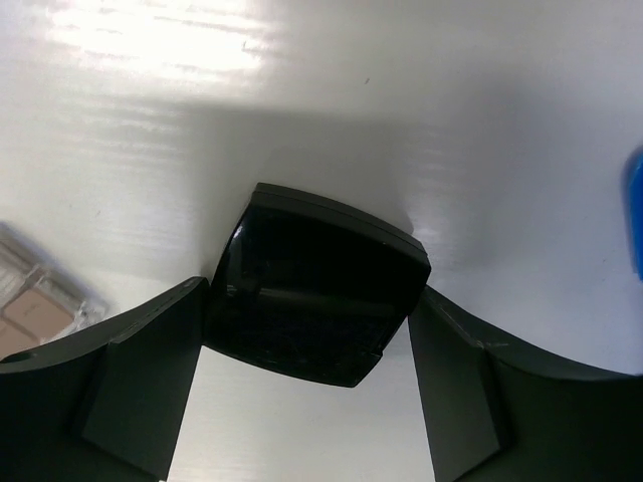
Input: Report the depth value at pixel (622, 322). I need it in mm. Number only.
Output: 169
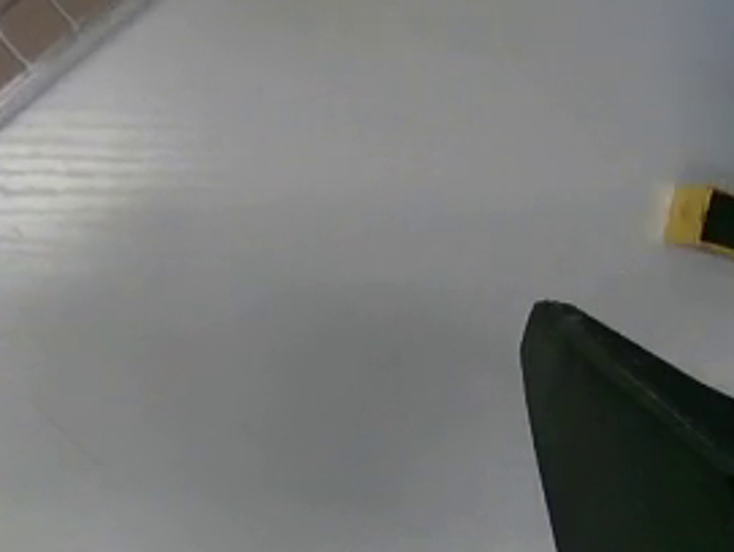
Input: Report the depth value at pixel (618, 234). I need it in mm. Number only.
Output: 405
